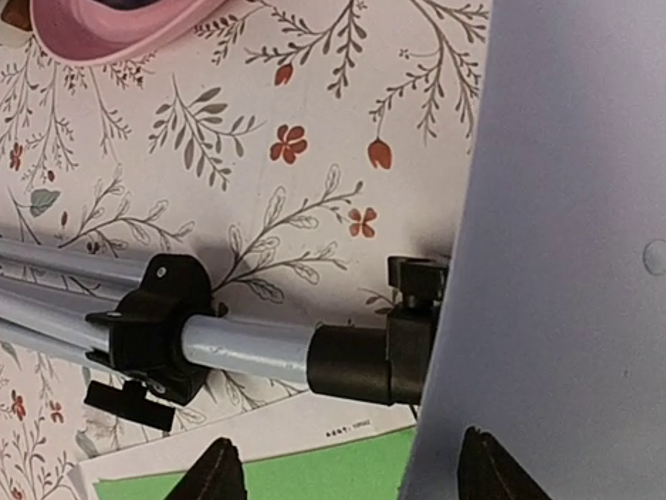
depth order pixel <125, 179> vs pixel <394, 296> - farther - Pixel <125, 179>.
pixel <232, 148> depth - 20.3 centimeters.
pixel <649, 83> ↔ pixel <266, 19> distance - 16.3 centimeters.
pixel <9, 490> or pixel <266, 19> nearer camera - Pixel <266, 19>.
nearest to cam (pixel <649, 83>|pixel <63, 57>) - Pixel <649, 83>.
